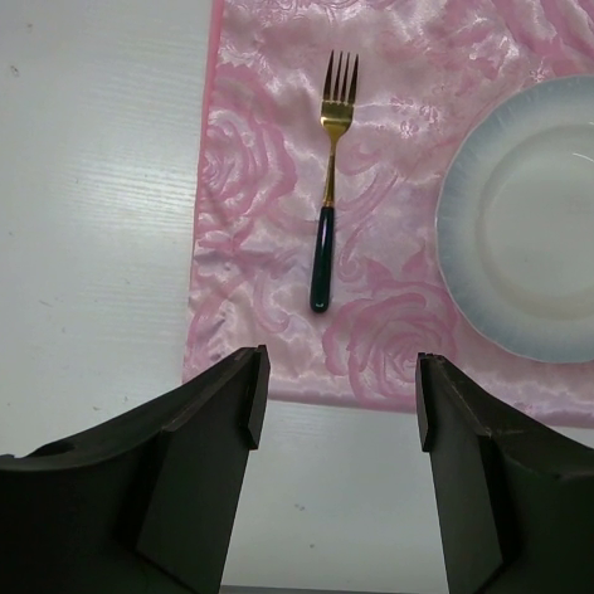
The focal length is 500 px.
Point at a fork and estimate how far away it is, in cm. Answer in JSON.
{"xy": [337, 97], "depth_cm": 36.2}
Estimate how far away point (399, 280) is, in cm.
39.4
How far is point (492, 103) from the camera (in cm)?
37.1
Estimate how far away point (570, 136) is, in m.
0.368
